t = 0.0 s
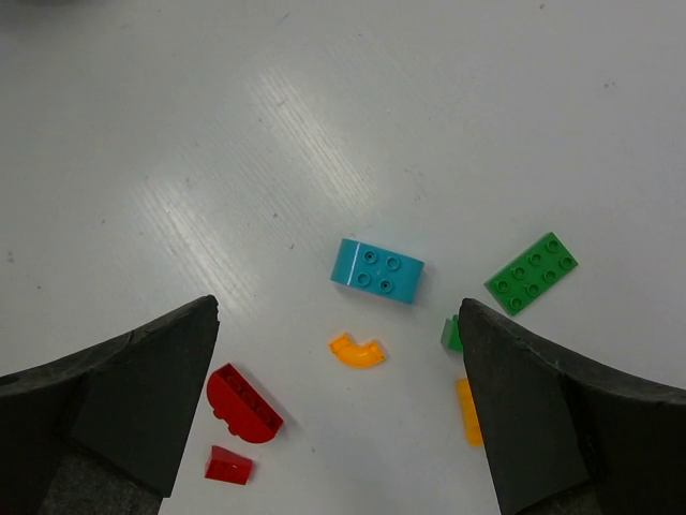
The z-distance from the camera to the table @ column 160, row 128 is 0.341 m.
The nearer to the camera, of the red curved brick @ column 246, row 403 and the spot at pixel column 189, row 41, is the red curved brick @ column 246, row 403.
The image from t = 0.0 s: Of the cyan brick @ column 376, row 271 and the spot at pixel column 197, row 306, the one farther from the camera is the cyan brick @ column 376, row 271.
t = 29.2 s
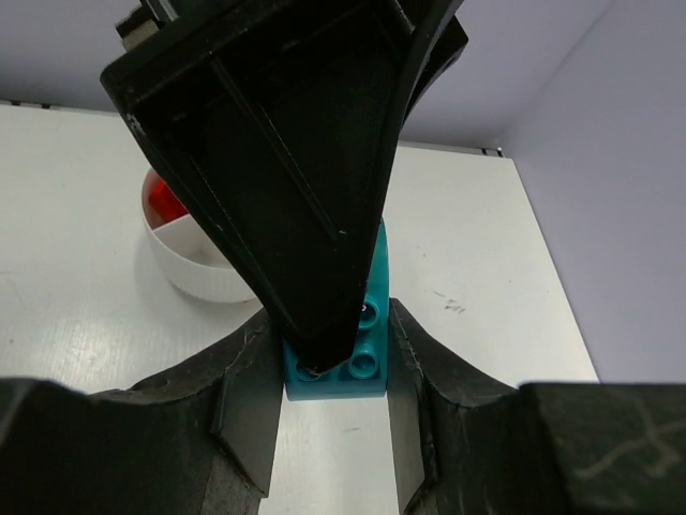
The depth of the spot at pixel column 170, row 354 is 0.383 m.
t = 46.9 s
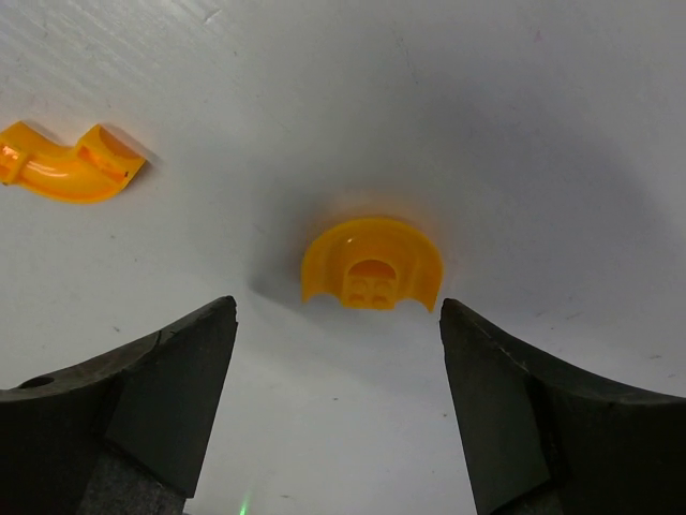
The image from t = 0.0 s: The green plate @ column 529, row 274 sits 0.314 m from the camera.
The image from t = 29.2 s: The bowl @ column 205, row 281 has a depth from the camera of 0.356 m.
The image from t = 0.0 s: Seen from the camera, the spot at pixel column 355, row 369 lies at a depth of 0.324 m.
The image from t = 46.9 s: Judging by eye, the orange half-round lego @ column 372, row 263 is 0.144 m from the camera.
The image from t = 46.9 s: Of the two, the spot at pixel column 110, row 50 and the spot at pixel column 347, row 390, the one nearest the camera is the spot at pixel column 110, row 50.
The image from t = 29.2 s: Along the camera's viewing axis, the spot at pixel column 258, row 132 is 0.095 m out.
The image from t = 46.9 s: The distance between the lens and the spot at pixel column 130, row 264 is 0.154 m.
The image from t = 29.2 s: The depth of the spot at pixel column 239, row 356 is 0.091 m.
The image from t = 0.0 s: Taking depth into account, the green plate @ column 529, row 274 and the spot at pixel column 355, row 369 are 0.150 m apart.
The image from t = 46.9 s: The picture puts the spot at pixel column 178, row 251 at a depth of 0.149 m.
